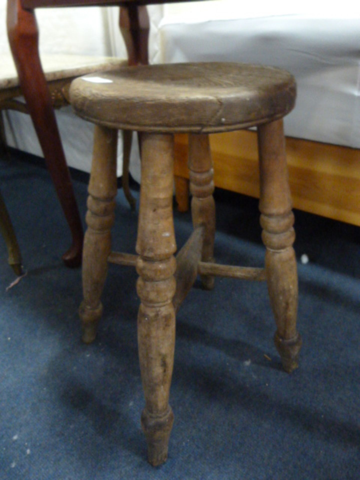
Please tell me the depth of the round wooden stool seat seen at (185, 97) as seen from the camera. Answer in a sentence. It's 81.1cm away.
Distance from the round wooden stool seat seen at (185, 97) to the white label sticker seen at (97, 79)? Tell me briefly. approx 18.3cm
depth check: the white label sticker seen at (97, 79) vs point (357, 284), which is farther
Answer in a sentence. I think point (357, 284).
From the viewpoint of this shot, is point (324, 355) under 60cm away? No.
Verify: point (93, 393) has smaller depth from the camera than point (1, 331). Yes.
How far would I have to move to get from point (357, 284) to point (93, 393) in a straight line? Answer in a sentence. I get 62.9cm.
